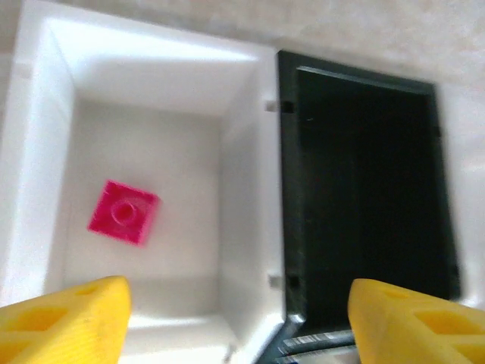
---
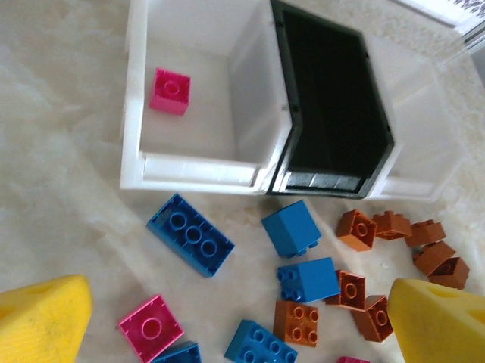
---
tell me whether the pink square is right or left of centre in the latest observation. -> left
